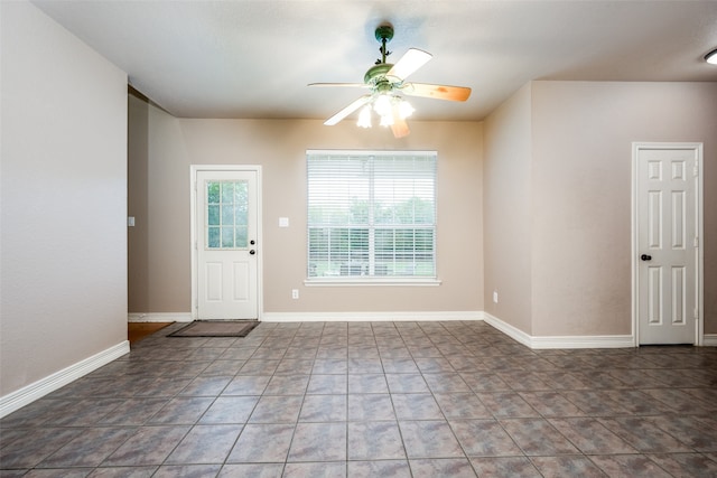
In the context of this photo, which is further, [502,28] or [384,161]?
[384,161]

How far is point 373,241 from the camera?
4.48m

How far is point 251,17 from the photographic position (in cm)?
233

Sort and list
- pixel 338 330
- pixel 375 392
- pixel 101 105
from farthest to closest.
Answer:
pixel 338 330
pixel 101 105
pixel 375 392

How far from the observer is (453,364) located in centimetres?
288

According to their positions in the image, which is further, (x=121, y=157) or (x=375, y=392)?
(x=121, y=157)

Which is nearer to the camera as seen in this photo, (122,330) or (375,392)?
(375,392)

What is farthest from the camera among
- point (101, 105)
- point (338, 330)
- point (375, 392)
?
point (338, 330)

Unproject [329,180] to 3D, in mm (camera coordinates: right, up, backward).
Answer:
(-388, 791, -4445)

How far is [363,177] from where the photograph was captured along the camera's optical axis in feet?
14.6

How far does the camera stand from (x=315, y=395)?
2.30 m

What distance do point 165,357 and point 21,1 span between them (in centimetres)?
286

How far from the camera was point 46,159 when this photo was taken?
92.0 inches

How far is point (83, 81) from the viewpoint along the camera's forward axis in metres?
2.67

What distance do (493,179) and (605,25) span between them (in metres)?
1.94

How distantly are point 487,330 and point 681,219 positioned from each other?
88.2 inches

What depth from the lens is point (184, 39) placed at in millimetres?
2596

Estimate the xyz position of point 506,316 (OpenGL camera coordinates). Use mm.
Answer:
(1737, -905, -3830)

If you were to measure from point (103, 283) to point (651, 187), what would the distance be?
530 centimetres

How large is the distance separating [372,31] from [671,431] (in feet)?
10.5

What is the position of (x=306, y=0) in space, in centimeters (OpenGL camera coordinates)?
(-34, 157, -215)

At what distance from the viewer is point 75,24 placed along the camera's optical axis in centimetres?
242

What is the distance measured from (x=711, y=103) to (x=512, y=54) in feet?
7.82
